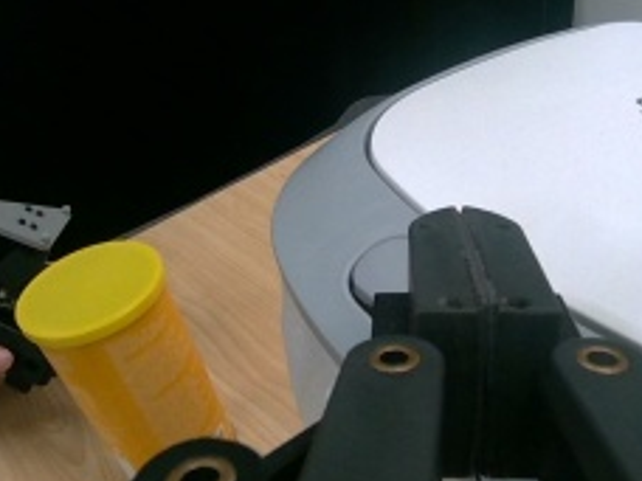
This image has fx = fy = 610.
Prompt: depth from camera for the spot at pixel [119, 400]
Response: approx. 32.9 cm

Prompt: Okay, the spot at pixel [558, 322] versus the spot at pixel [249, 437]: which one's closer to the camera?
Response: the spot at pixel [558, 322]

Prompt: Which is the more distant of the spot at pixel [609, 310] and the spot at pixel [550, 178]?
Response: the spot at pixel [550, 178]

